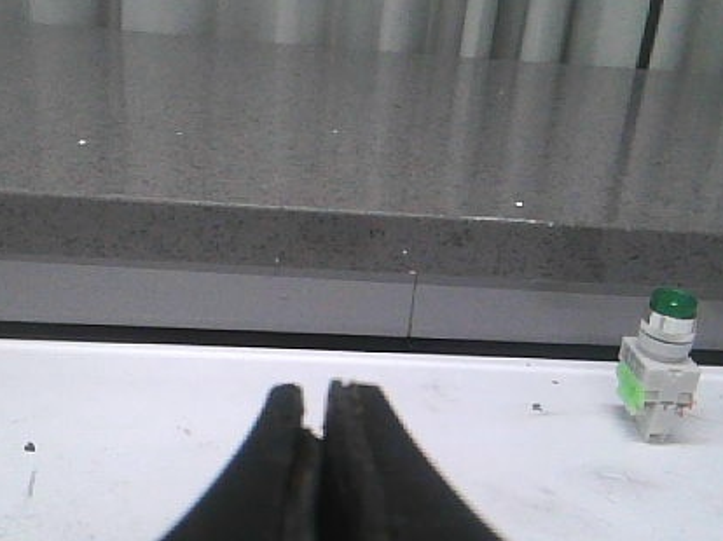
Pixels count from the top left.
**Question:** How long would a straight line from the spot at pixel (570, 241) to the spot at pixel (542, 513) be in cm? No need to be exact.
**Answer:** Around 18 cm, point to point.

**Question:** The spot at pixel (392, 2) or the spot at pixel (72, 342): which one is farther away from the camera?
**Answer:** The spot at pixel (392, 2) is the more distant one.

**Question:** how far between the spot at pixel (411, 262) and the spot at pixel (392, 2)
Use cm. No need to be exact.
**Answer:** My estimate is 64 cm.

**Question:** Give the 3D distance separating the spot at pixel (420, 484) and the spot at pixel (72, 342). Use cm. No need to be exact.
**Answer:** roughly 47 cm

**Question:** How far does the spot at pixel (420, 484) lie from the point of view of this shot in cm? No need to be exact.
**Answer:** I'd say 9 cm.

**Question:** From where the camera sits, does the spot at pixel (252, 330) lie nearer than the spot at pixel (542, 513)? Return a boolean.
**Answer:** false

